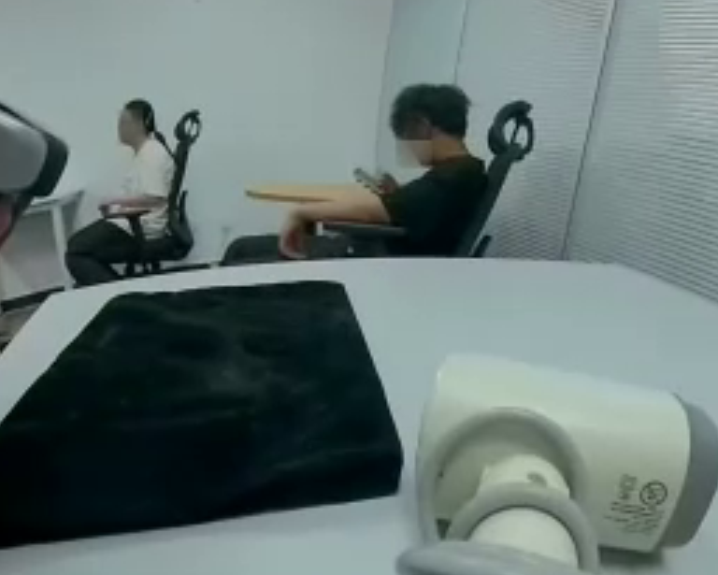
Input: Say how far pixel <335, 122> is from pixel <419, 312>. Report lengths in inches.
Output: 131.0 inches
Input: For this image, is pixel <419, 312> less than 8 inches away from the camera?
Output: No
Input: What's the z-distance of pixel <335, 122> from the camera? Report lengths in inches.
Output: 138.0 inches
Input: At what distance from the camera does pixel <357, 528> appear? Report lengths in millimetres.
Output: 166 millimetres
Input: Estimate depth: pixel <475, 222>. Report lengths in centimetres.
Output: 133.2 centimetres
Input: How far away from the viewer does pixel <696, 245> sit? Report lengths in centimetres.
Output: 105.1 centimetres
